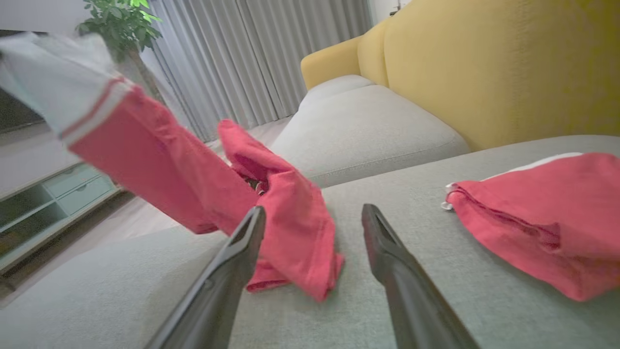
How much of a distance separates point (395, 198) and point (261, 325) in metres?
0.20

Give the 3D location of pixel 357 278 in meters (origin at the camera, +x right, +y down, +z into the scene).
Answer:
(0.040, 0.072, 0.204)

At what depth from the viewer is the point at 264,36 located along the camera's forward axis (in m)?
3.12

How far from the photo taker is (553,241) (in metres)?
0.14

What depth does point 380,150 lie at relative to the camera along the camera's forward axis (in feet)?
1.75

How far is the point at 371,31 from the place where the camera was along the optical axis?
5.602 feet

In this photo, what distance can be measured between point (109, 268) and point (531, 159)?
0.62m

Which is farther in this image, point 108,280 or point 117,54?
point 117,54

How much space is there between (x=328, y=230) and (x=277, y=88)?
3.57 meters

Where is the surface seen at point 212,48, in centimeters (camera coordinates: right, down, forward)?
(-134.0, -199.7, 322.5)

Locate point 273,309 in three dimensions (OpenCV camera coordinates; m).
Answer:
(-0.031, 0.098, 0.201)

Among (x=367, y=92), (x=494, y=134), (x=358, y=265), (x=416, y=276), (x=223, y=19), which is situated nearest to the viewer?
(x=416, y=276)

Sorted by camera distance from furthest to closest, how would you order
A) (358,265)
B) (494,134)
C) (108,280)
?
(494,134), (108,280), (358,265)

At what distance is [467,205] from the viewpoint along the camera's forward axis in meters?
0.21

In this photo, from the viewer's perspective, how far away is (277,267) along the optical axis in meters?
0.19

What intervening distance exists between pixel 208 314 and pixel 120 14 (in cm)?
350.4

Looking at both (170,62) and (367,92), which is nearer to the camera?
(367,92)

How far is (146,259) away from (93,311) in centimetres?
9.2

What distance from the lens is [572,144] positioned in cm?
31.1

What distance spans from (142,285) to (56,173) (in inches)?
83.24

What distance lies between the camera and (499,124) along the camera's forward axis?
0.47 meters

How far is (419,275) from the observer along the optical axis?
0.07 m

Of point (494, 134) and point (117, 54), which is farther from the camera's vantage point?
point (117, 54)
